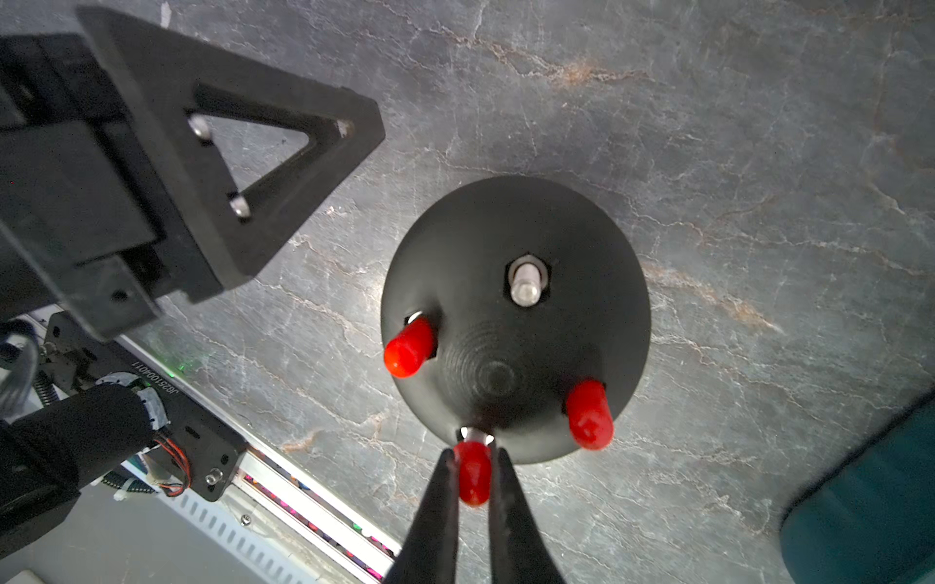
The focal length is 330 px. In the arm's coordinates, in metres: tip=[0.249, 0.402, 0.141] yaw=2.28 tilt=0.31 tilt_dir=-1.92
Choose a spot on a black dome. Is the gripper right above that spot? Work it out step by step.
Black dome: at (531, 343)
Going straight down, the gripper lands at: (471, 471)
Offset right in the picture ≈ 0.016 m
Offset up in the picture ≈ 0.032 m
Picture right, in the arm's axes = (cos(yaw), sin(yaw)) = (cos(2.28), sin(2.28)) = (-0.651, 0.759)
Picture up, in the arm's axes = (-sin(yaw), cos(yaw)) = (-0.759, -0.651)
Move = offset right × picture right + offset up × picture up = 0.016 × (-0.651, 0.759) + 0.032 × (-0.759, -0.651) = (-0.035, -0.009) m
Target = tip + move = (0.249, 0.402) + (-0.035, -0.009) = (0.214, 0.393) m
Distance to move = √((-0.035)² + (-0.009)²) = 0.036 m
Lined up (within 0.02 m)? 0.036 ≥ 0.02, so no
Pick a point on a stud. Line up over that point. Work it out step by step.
Stud: at (473, 432)
Going straight down, the gripper lands at: (471, 471)
Offset right in the picture ≈ -0.001 m
Offset up in the picture ≈ 0.005 m
Picture right, in the arm's axes = (cos(yaw), sin(yaw)) = (cos(2.28), sin(2.28)) = (-0.651, 0.759)
Picture up, in the arm's axes = (-sin(yaw), cos(yaw)) = (-0.759, -0.651)
Move = offset right × picture right + offset up × picture up = -0.001 × (-0.651, 0.759) + 0.005 × (-0.759, -0.651) = (-0.003, -0.004) m
Target = tip + move = (0.249, 0.402) + (-0.003, -0.004) = (0.246, 0.398) m
Distance to move = √((-0.003)² + (-0.004)²) = 0.005 m
Lined up before moving (within 0.02 m)? 0.005 < 0.02, so yes
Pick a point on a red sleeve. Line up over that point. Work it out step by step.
Red sleeve: at (473, 475)
Going straight down, the gripper lands at: (471, 471)
Offset right in the picture ≈ 0.002 m
Offset up in the picture ≈ 0.004 m
Picture right, in the arm's axes = (cos(yaw), sin(yaw)) = (cos(2.28), sin(2.28)) = (-0.651, 0.759)
Picture up, in the arm's axes = (-sin(yaw), cos(yaw)) = (-0.759, -0.651)
Move = offset right × picture right + offset up × picture up = 0.002 × (-0.651, 0.759) + 0.004 × (-0.759, -0.651) = (-0.004, -0.001) m
Target = tip + move = (0.249, 0.402) + (-0.004, -0.001) = (0.245, 0.401) m
Distance to move = √((-0.004)² + (-0.001)²) = 0.004 m
Lined up before moving (within 0.02 m)? 0.004 < 0.02, so yes
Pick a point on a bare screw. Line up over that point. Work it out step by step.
Bare screw: at (526, 283)
Going straight down, the gripper lands at: (471, 471)
Offset right in the picture ≈ 0.014 m
Offset up in the picture ≈ 0.050 m
Picture right, in the arm's axes = (cos(yaw), sin(yaw)) = (cos(2.28), sin(2.28)) = (-0.651, 0.759)
Picture up, in the arm's axes = (-sin(yaw), cos(yaw)) = (-0.759, -0.651)
Move = offset right × picture right + offset up × picture up = 0.014 × (-0.651, 0.759) + 0.050 × (-0.759, -0.651) = (-0.047, -0.022) m
Target = tip + move = (0.249, 0.402) + (-0.047, -0.022) = (0.202, 0.380) m
Distance to move = √((-0.047)² + (-0.022)²) = 0.052 m
Lined up before moving (within 0.02 m)? 0.052 ≥ 0.02, so no
